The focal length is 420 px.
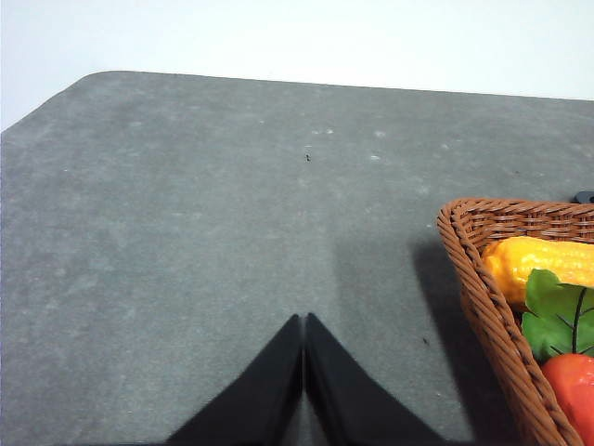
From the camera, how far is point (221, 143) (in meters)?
0.500

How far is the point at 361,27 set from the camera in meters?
0.678

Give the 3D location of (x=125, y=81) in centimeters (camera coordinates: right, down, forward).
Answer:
(-29.1, -22.4, 67.3)

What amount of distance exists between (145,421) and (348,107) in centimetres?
52.6

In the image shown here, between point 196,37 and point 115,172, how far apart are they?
14.00 inches

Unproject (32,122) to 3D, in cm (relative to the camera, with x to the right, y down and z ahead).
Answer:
(-33.5, -12.1, 51.2)

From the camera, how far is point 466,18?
2.210 ft

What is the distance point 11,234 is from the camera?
1.095ft

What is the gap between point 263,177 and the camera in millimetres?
439

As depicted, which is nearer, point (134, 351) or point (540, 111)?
point (134, 351)

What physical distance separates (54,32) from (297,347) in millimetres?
770

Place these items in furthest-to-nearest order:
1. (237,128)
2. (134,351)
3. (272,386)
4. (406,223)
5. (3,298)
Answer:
(237,128)
(406,223)
(3,298)
(134,351)
(272,386)

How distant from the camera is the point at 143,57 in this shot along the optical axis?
69.7 cm

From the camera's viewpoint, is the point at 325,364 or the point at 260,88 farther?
the point at 260,88

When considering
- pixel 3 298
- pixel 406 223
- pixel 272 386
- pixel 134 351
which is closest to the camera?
pixel 272 386

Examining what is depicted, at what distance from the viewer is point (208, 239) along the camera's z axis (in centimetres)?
34.7

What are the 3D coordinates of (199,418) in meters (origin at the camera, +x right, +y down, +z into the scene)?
(-0.019, 0.034, 0.075)

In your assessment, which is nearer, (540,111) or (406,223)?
(406,223)

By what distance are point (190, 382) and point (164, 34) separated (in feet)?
2.003

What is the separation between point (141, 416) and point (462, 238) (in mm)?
204

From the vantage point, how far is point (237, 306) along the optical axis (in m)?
0.288

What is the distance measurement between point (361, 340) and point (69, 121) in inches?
18.10

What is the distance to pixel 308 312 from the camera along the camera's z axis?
0.944ft
